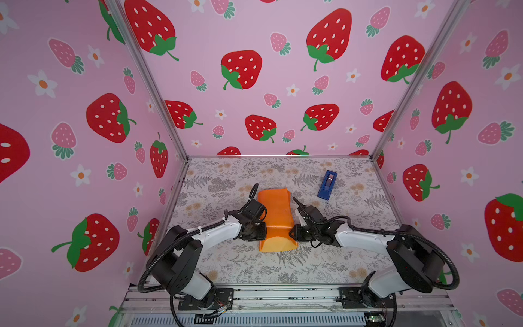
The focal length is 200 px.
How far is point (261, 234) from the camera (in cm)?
79.5
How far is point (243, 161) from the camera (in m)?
1.220
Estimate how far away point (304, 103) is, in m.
1.018
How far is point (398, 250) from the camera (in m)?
0.451
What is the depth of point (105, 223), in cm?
67.1
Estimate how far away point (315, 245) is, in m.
0.887
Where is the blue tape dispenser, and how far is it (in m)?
(325, 191), 1.010 m
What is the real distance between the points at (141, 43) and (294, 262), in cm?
108.9
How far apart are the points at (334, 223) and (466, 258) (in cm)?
47.0
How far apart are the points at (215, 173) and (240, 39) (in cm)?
67.8
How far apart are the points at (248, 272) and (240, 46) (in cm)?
93.4
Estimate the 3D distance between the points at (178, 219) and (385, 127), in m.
1.210
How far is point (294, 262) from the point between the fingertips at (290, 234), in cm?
11.7
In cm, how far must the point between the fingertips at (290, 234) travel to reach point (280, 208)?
12.2
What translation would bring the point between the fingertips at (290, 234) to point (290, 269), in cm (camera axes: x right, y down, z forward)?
-0.7, 13.1, -5.9
